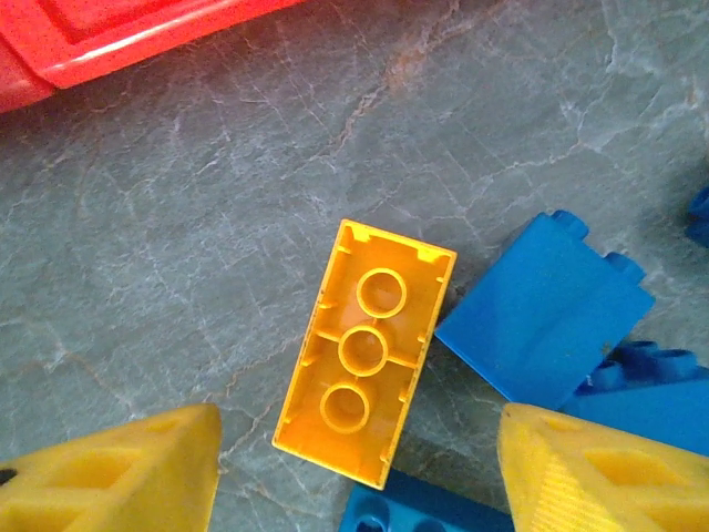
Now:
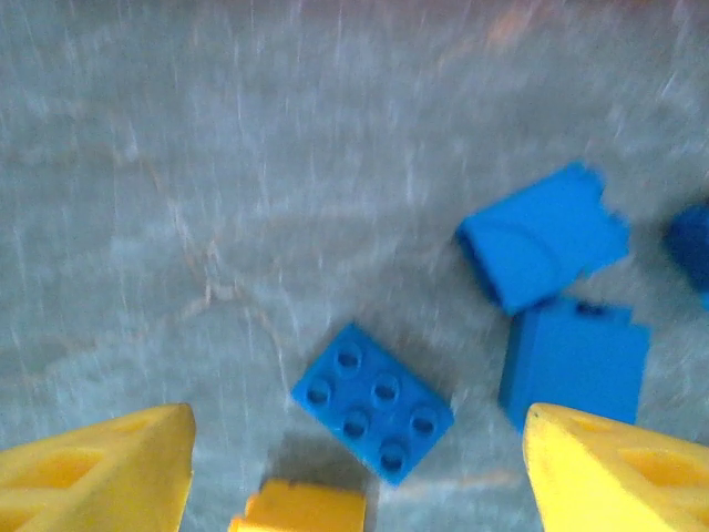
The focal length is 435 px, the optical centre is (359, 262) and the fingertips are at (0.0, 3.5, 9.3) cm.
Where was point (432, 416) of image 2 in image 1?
out of view
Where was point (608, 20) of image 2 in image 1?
[515, 19]
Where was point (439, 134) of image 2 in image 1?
[378, 208]
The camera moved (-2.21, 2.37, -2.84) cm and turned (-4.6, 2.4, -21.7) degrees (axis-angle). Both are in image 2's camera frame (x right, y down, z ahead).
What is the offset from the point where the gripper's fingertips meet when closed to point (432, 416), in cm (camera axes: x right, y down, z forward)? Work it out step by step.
In image 1: out of view, so can't triangulate
Estimated depth ≈ 14.0 cm
Right of the camera = (x - centre x) × depth / focal length = (432 - 359) × 14.0 / 435 = 2.3 cm
Down from the camera = (y - centre y) × depth / focal length = (416 - 262) × 14.0 / 435 = 5.0 cm
Offset = (right, down, depth) - fingertips = (2.3, 5.0, 14.0) - (0.0, 3.5, 9.3) = (2.3, 1.5, 4.7) cm
Between the fingers? no
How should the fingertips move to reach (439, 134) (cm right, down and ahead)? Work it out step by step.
In image 1: (378, 208)
Lens distortion: small
Corrected for the turn = (378, 208) rotated by (4.6, -2.4, 21.7) degrees = (386, 181)
Shift in x = 386 - 439 = -53 px
Pixels from centre = 386 - 359 = 27 px
Depth = (focal length × move right - pixels from centre × move ahead) / shift = (435 × (-2.21) - 27 × (-2.84)) / (-53) = (-961.35 - (-76.68)) / (-53) = -884.67 / (-53) = 16.7 cm
Right of the camera = (x - centre x) × depth / focal length = (439 - 359) × 16.7 / 435 = 3.1 cm
Down from the camera = (y - centre y) × depth / focal length = (134 - 262) × 16.7 / 435 = -4.9 cm
Offset = (right, down, depth) - fingertips = (3.1, -4.9, 16.7) - (0.0, 3.5, 9.3) = (3.1, -8.4, 7.4) cm
Between the fingers? no
